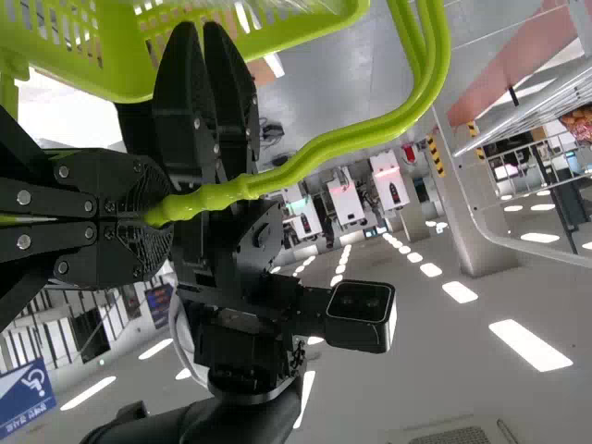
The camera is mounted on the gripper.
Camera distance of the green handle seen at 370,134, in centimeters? about 16.6 centimeters
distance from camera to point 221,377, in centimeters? about 30.8 centimeters
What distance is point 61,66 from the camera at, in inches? about 11.0 inches
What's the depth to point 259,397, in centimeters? about 29.6 centimeters
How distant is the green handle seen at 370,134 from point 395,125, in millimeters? about 12 millimeters
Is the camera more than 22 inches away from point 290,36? no
